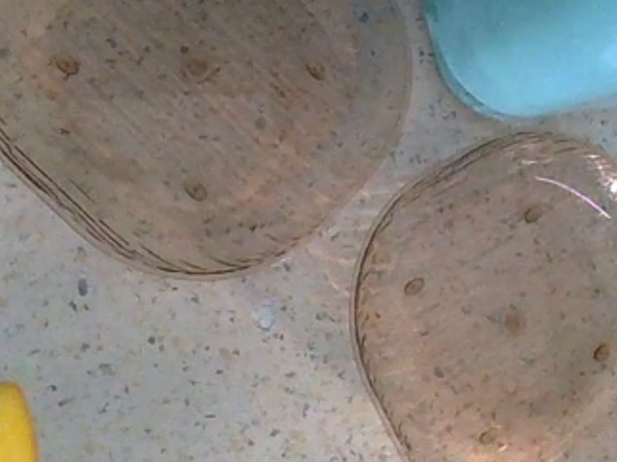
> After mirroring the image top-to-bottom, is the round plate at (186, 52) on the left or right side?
left
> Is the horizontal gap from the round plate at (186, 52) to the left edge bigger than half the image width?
no
